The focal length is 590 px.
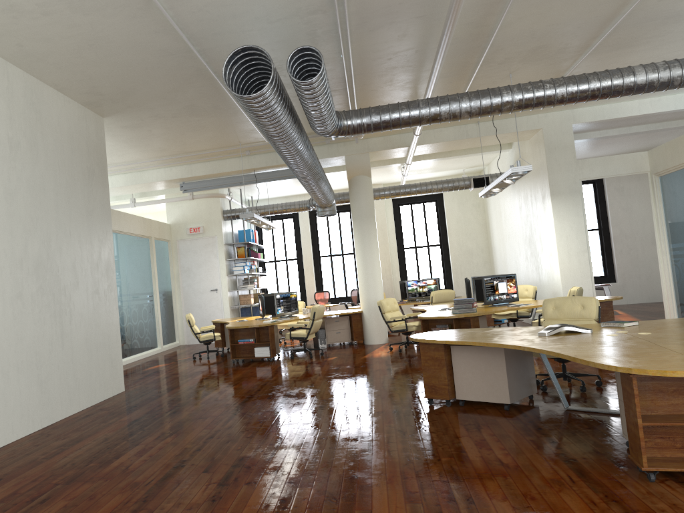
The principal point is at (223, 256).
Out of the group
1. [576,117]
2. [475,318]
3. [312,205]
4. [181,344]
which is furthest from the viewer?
[181,344]

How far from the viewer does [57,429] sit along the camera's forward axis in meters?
6.95

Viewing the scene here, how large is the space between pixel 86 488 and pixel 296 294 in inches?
361

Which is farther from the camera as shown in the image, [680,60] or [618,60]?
[618,60]

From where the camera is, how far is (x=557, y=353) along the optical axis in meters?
4.63

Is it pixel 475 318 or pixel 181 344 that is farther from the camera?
pixel 181 344

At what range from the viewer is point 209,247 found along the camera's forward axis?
55.6ft

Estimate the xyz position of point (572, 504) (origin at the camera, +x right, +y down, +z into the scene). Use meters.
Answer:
(2.08, 1.48, 3.53)

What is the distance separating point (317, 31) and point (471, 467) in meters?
5.10

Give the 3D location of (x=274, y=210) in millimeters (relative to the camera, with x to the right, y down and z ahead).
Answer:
(1445, -1291, 16716)

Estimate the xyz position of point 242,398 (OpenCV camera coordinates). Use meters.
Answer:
(0.26, 1.89, 7.90)

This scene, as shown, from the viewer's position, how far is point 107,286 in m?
9.24

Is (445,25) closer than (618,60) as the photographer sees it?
Yes

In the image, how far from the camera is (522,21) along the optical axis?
7.32m

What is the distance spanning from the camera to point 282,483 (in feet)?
14.3

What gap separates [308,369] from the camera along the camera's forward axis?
999 centimetres

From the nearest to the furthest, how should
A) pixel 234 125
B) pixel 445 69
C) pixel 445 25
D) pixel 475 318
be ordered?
pixel 445 25 → pixel 445 69 → pixel 475 318 → pixel 234 125

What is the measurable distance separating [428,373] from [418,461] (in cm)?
206

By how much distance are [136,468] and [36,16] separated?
458 cm

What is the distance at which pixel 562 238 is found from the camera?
11.8 metres

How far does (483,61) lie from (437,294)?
20.9ft

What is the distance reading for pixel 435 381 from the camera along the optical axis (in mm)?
6429

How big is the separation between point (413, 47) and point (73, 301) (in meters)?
5.71
